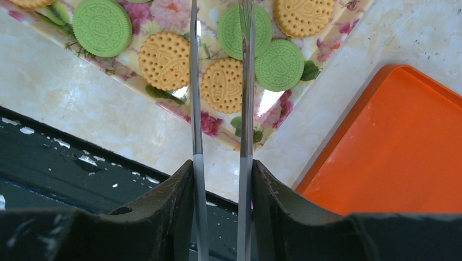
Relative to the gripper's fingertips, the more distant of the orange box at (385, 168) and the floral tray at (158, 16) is the orange box.
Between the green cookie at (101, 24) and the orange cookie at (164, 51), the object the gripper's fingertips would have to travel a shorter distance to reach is the orange cookie.
